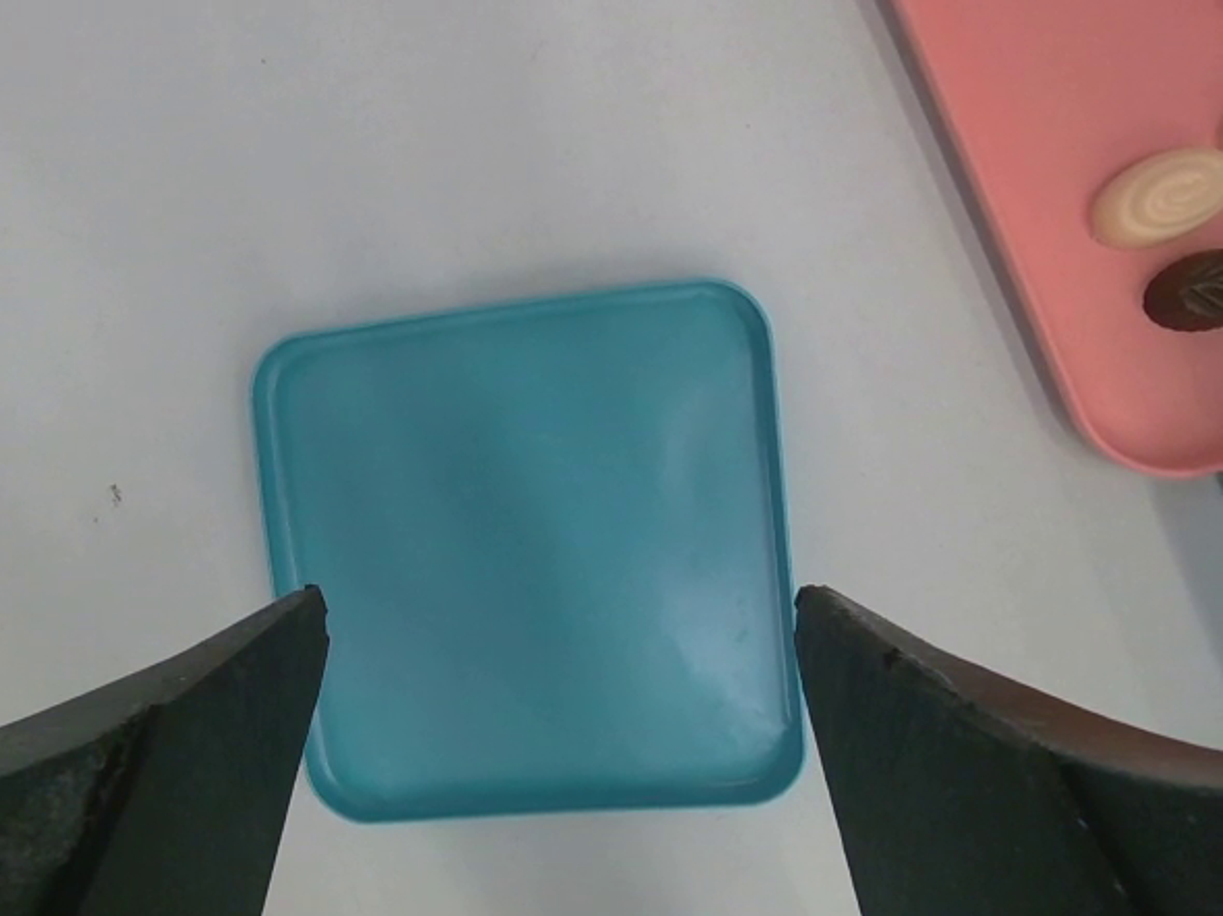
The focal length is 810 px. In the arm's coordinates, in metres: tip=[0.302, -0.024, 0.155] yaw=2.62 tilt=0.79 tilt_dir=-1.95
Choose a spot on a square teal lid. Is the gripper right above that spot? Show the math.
Square teal lid: pixel (525, 496)
Where the gripper would land: (621, 511)
Error right in the picture ≈ -0.035 m
Error up in the picture ≈ 0.005 m
Picture right, in the arm's axes = (cos(yaw), sin(yaw)) = (cos(2.62), sin(2.62)) = (-0.867, 0.498)
Picture up, in the arm's axes = (-sin(yaw), cos(yaw)) = (-0.498, -0.867)
Move = error right × picture right + error up × picture up = -0.035 × (-0.867, 0.498) + 0.005 × (-0.498, -0.867) = (0.028, -0.022) m
Goal = tip + move = (0.302, -0.024) + (0.028, -0.022) = (0.330, -0.046) m
Length of the move = √(0.028² + (-0.022)²) = 0.036 m
Lined up (within 0.02 m)? 0.036 ≥ 0.02, so no
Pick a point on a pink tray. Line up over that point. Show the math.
Pink tray: pixel (1060, 92)
Where the gripper would land: (621, 511)
Error right in the picture ≈ 0.140 m
Error up in the picture ≈ 0.135 m
Picture right, in the arm's axes = (cos(yaw), sin(yaw)) = (cos(2.62), sin(2.62)) = (-0.867, 0.498)
Picture up, in the arm's axes = (-sin(yaw), cos(yaw)) = (-0.498, -0.867)
Move = error right × picture right + error up × picture up = 0.140 × (-0.867, 0.498) + 0.135 × (-0.498, -0.867) = (-0.189, -0.047) m
Goal = tip + move = (0.302, -0.024) + (-0.189, -0.047) = (0.113, -0.071) m
Length of the move = √((-0.189)² + (-0.047)²) = 0.195 m
Lined up before moving (within 0.02 m)? 0.195 ≥ 0.02, so no
